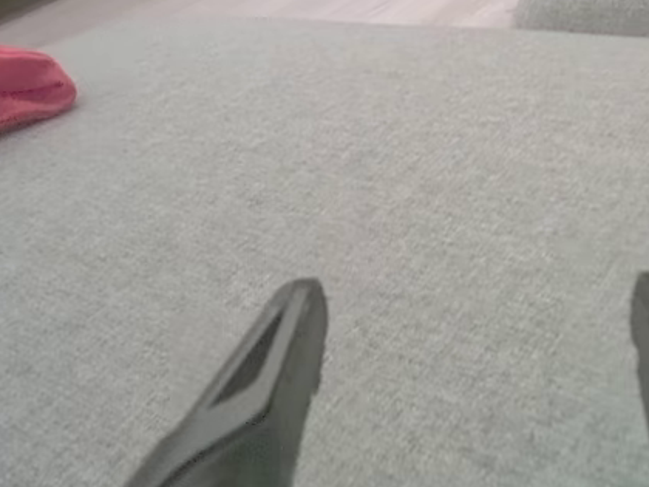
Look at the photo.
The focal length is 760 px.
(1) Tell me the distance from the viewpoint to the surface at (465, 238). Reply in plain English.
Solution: The z-distance from the camera to the surface at (465, 238) is 180mm.
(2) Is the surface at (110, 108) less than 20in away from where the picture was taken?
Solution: yes
